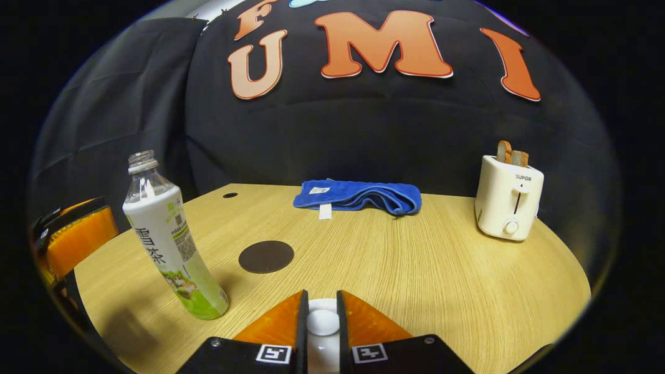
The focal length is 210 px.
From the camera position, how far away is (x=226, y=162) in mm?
787

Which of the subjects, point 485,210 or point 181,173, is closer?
point 485,210

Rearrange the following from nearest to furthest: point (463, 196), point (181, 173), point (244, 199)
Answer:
1. point (463, 196)
2. point (244, 199)
3. point (181, 173)

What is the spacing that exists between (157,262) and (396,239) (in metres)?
0.356

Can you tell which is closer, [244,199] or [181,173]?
[244,199]

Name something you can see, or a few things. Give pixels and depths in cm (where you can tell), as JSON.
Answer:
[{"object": "folded blue towel", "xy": [355, 196], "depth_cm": 49.3}, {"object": "white toaster", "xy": [508, 194]}, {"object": "bottle", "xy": [172, 243], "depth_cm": 12.0}, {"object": "coaster", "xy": [266, 257], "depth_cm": 29.4}, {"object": "white teacup lid", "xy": [323, 325], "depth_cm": 9.6}]

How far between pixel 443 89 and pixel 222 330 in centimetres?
68.5

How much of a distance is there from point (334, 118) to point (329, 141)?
82 mm

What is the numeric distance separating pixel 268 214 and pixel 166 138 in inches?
31.15

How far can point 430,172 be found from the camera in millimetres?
516

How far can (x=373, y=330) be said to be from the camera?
8.1 centimetres

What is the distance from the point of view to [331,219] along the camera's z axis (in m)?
0.436

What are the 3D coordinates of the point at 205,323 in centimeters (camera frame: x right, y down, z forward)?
(-15.2, 18.2, 14.6)

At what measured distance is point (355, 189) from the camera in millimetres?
541

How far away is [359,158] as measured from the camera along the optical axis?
0.581m

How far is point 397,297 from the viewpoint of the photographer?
0.198m

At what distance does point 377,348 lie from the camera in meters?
0.059

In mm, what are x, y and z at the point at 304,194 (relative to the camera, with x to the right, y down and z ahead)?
(-82, 23, 581)
